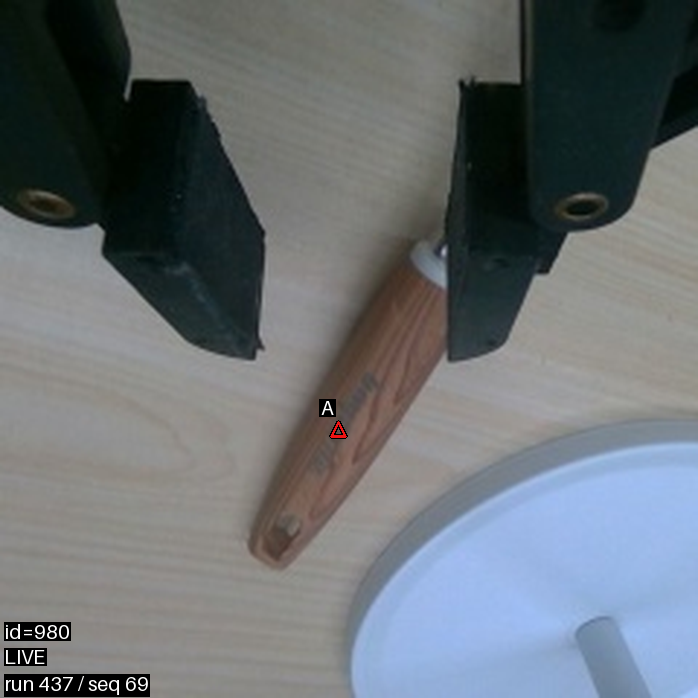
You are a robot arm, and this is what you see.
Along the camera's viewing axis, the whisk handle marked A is 17.8 cm out.
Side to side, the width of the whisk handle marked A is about 2.4 cm.
